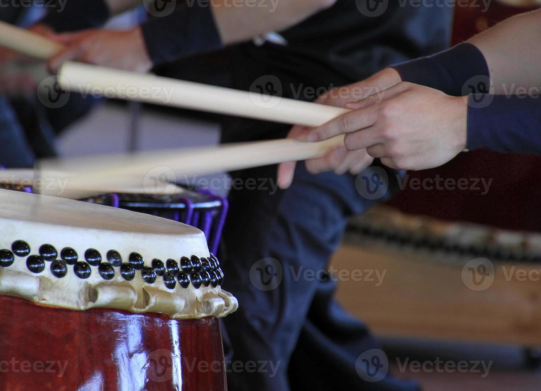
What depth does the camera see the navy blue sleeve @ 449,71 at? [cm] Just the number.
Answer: 93.3
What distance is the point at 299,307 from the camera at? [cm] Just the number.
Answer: 107.1
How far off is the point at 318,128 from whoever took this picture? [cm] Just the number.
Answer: 84.9
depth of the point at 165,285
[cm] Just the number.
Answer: 71.2
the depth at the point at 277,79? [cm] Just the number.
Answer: 109.4
